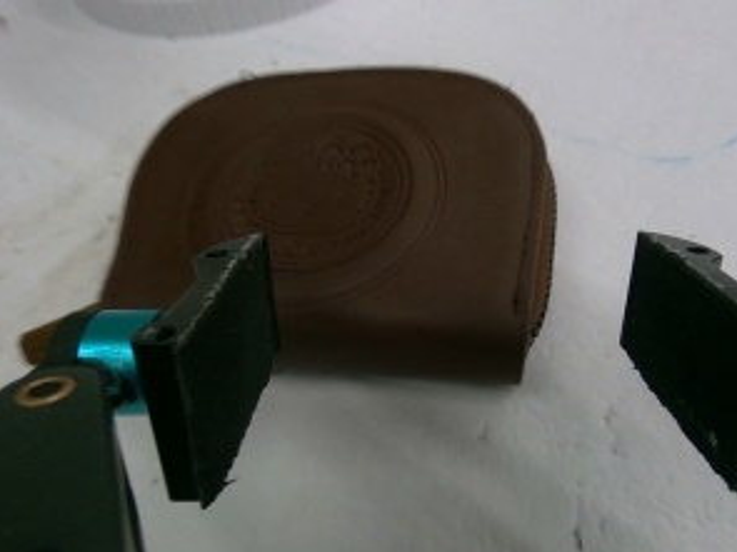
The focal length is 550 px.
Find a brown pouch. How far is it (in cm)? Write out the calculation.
Position in the image: (378, 166)
Edges: (129, 204), (553, 231)
Apparent size = √((553 − 129)² + (231 − 204)²) = 425 px
True size ≈ 10.4 cm
Depth = focal length × true size / apparent size = 550 × 10.4 / 425 = 13.5 cm
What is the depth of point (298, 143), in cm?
13.9
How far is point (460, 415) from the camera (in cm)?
12.7
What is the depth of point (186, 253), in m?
0.126
